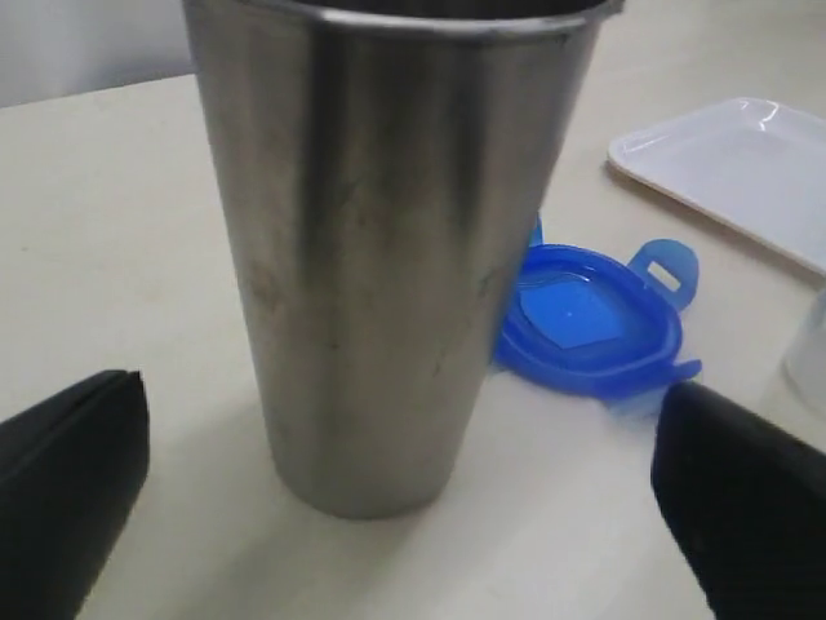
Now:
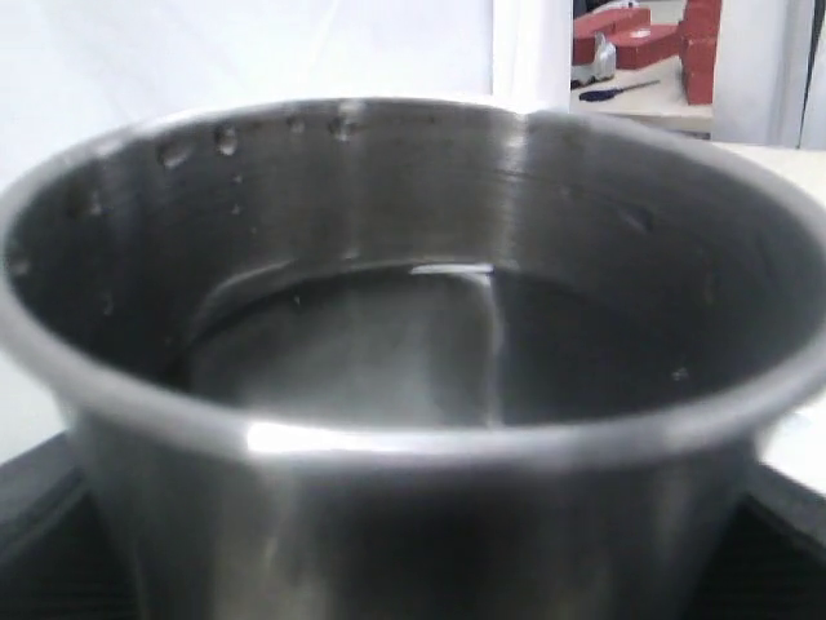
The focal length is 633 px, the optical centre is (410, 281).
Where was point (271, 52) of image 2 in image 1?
out of view
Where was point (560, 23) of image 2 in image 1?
out of view
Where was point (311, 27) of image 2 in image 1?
out of view
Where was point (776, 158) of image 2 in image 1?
out of view
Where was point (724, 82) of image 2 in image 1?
out of view
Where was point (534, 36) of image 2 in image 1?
out of view
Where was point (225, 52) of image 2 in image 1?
out of view
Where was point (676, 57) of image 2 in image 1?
out of view
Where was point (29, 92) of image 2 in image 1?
out of view
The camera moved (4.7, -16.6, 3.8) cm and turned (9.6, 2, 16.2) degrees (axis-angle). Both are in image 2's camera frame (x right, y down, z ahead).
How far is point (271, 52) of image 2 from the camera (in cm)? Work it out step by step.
Same point in image 1: out of view, so can't triangulate
Depth by eye ≈ 48.2 cm
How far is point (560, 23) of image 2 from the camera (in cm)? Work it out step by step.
Same point in image 1: out of view, so can't triangulate
Depth by eye ≈ 73.8 cm
